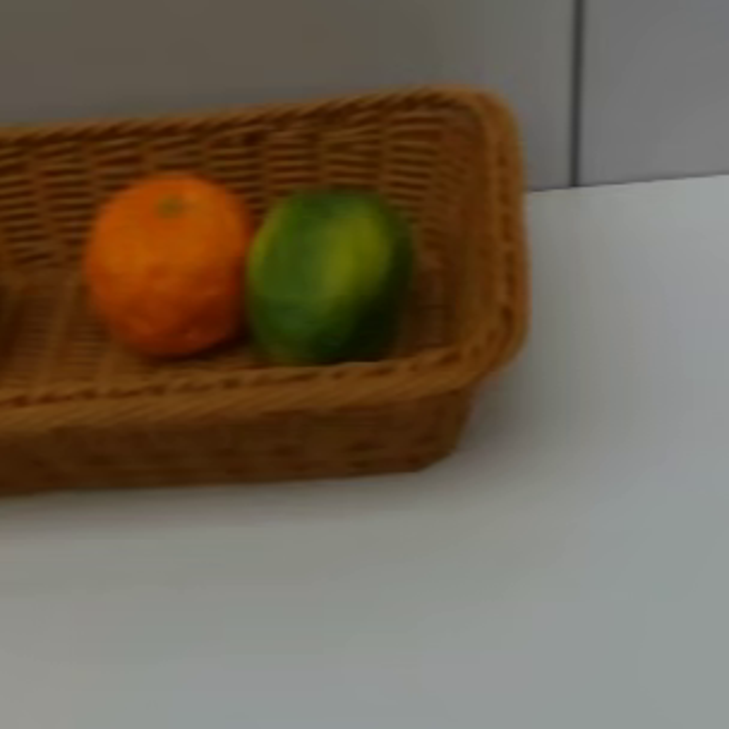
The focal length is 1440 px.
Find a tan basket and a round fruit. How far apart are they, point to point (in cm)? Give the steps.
Tan basket: pixel (46, 406), depth: about 51.0 cm
Round fruit: pixel (169, 241), depth: about 57.2 cm
Difference across the image: about 8.0 cm
Depth difference = 57.2 - 51.0 = 6.2 cm
Straight-line distance = sqrt(difference across the image^2 + depth difference^2) = sqrt(8.0^2 + 6.2^2) = 10.1 cm
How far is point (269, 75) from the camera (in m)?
0.659
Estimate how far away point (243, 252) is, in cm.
58.2
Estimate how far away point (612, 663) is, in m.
0.484
